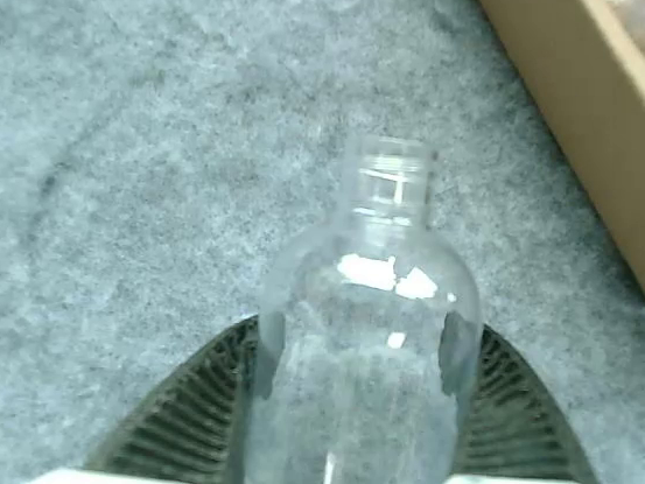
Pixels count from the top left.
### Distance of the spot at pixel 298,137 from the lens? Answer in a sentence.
The distance from the camera to the spot at pixel 298,137 is 15.5 cm.

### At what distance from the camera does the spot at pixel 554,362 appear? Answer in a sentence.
From the lens, the spot at pixel 554,362 is about 13.8 cm away.

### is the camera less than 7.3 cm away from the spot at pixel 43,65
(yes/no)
No

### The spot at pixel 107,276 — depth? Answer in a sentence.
The estimated depth of the spot at pixel 107,276 from the camera is 14.7 cm.

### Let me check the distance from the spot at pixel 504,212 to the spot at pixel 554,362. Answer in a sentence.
Measured point to point, the spot at pixel 504,212 and the spot at pixel 554,362 are 4.2 cm apart.

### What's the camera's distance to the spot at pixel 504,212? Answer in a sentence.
The range from the camera to the spot at pixel 504,212 is 14.8 cm.

